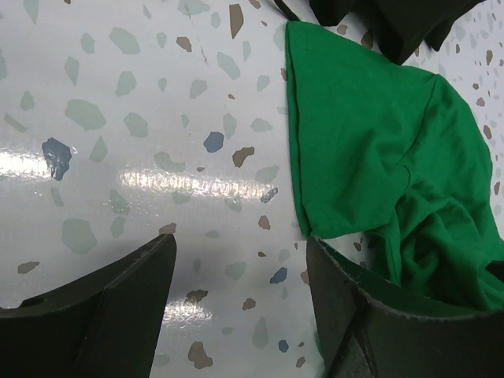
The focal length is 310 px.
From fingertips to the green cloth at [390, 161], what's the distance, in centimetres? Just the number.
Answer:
18.1
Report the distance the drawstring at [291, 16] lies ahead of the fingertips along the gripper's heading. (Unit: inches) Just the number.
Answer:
6.8
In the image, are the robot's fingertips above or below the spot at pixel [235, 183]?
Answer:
Below.
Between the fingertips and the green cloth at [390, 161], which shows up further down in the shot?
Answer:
The fingertips.
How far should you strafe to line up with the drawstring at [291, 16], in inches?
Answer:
right by 1.4
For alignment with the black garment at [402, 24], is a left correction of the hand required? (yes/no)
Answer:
No.
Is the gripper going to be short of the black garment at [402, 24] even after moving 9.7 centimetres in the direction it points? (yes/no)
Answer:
Yes.
